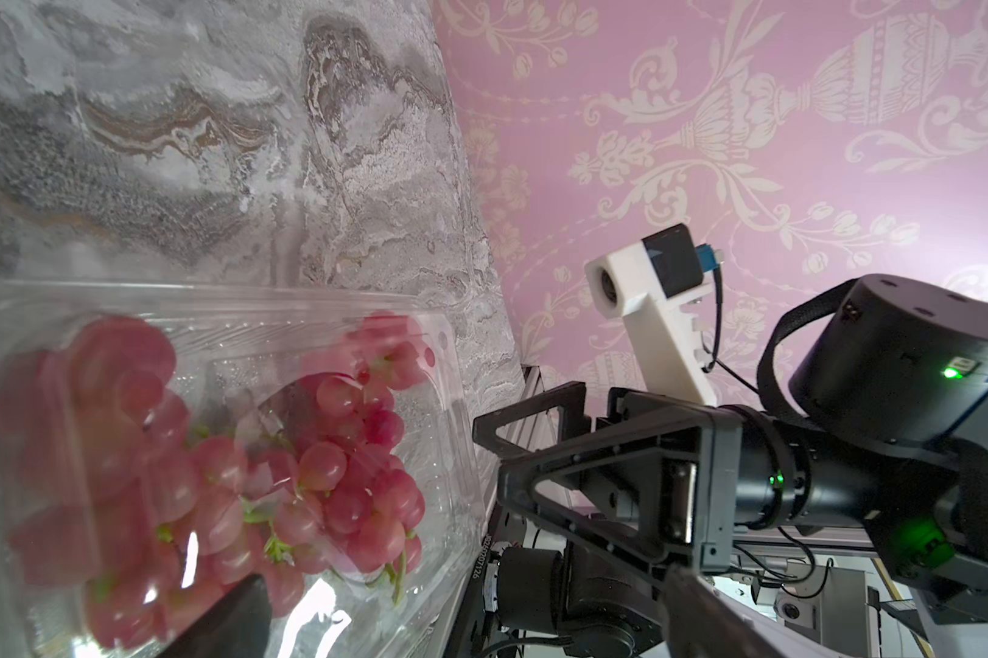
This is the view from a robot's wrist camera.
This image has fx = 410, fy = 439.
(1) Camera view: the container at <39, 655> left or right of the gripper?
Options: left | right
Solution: left
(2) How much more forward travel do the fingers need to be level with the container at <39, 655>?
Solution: 6 millimetres
